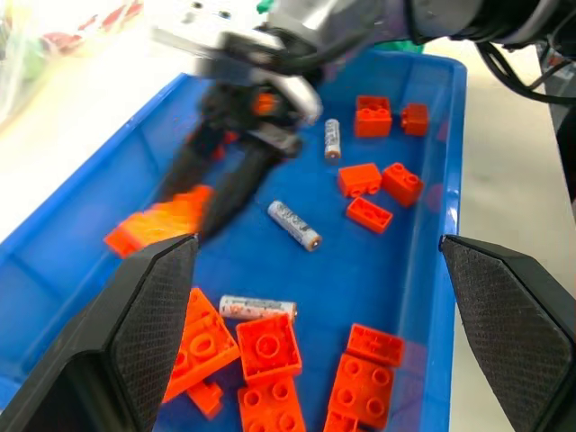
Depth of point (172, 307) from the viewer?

8.1 centimeters

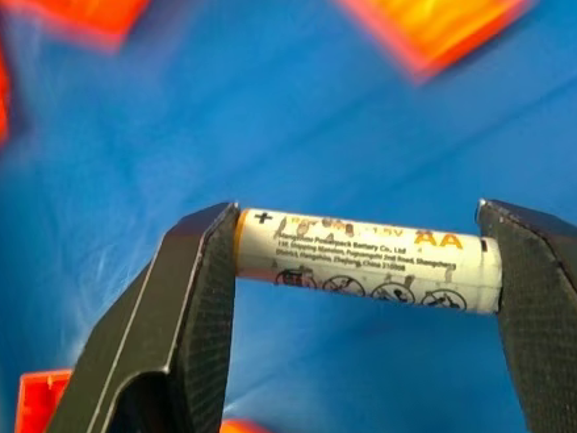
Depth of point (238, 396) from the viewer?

13.4 centimeters

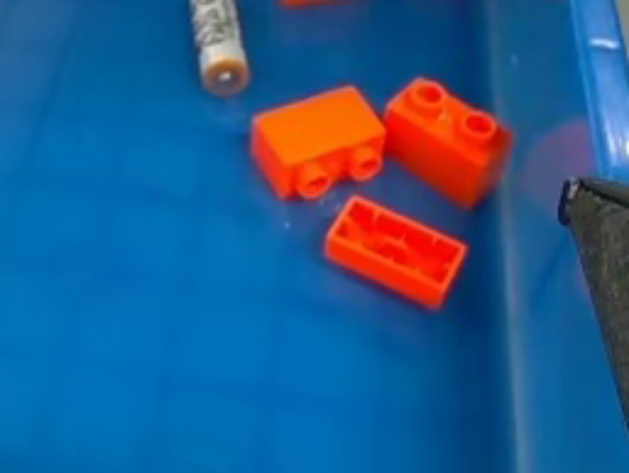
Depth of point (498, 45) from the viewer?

28.7 centimeters

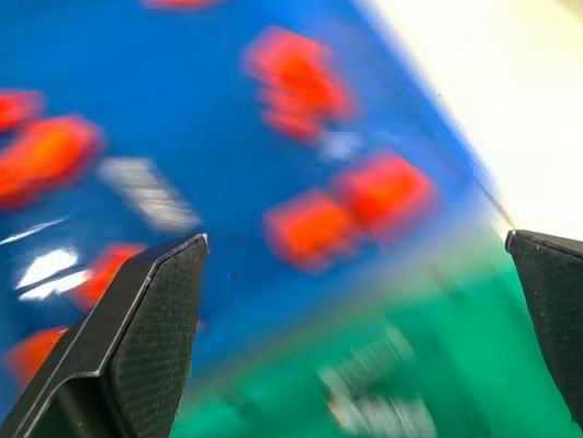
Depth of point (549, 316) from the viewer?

8.7 centimeters

